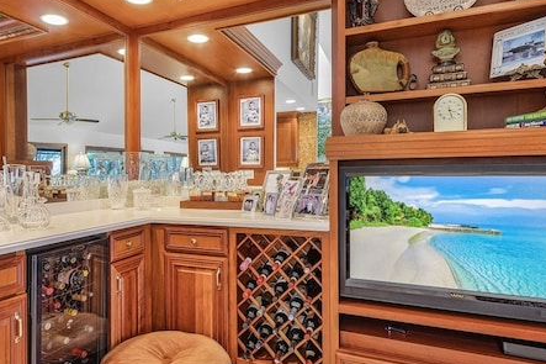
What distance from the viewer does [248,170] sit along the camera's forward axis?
10.4ft

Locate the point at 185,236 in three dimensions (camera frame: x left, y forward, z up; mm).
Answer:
(535, 2270, -326)

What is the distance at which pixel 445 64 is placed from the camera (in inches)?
85.3

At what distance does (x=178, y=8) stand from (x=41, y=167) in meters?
1.39

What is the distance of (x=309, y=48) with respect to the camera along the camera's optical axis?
3424 mm

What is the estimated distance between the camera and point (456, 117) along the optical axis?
1992 mm

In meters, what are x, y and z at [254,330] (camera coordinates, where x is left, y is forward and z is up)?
(0.12, 2.25, -0.85)

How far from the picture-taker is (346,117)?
205 cm

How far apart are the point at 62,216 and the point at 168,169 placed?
100cm

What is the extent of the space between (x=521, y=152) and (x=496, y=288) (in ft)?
1.98

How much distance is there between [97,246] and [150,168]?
122 cm

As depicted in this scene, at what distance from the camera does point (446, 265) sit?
6.24ft

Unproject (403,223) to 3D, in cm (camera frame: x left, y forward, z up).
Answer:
(-62, 195, -20)

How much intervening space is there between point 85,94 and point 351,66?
1789 mm

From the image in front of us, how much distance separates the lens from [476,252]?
1.86 metres

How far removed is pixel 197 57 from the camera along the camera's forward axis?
10.6 ft

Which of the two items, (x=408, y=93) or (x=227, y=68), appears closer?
(x=408, y=93)

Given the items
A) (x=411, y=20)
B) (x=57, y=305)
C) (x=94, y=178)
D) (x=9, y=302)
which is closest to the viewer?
(x=9, y=302)

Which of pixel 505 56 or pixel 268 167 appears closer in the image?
pixel 505 56

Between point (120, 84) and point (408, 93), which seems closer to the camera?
point (408, 93)

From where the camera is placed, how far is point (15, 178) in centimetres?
191

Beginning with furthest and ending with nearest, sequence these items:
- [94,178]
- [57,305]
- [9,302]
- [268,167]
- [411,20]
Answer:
[268,167], [94,178], [411,20], [57,305], [9,302]

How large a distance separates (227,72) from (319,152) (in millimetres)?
1107
